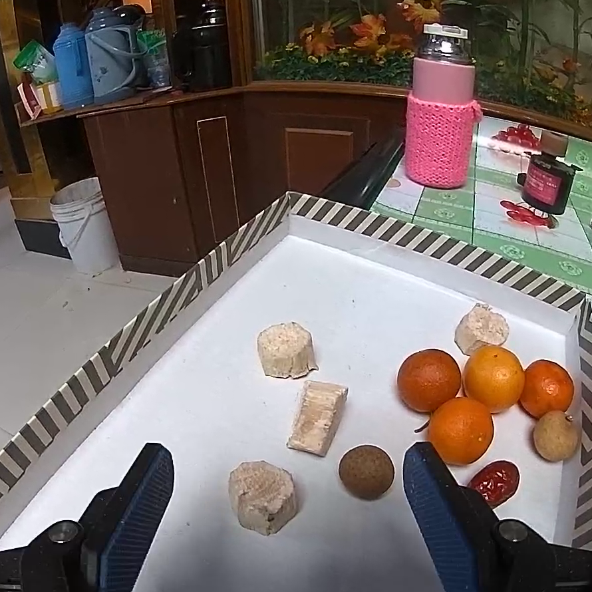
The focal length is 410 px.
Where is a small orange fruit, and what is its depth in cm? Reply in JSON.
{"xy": [460, 432], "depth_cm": 16.0}
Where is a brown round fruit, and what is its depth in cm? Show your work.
Location: (368, 470)
Edge pixels: (345, 486), (388, 457)
Span in the image = sqrt((388 - 345)^2 + (486 - 457)^2) = 52 px
Actual span: about 2.1 cm
Distance from the camera = focal length * actual span / span in the image = 410 * 2.1 / 52 = 16.6 cm
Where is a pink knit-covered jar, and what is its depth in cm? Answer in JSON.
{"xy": [438, 149], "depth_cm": 38.3}
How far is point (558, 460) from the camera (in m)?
0.16
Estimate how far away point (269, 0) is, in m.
1.00
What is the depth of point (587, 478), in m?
0.14
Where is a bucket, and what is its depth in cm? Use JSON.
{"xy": [80, 212], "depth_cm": 151.5}
